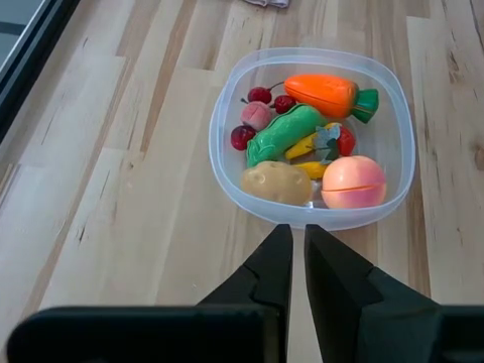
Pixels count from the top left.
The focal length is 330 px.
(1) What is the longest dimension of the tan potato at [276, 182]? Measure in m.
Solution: 0.061 m
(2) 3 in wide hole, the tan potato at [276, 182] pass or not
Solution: Yes
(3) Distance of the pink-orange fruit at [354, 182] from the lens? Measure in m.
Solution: 0.268 m
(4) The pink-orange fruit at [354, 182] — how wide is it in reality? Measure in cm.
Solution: 5.3 cm
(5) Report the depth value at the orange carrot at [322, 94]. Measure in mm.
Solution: 305 mm
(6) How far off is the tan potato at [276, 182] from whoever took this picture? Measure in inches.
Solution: 10.7 in
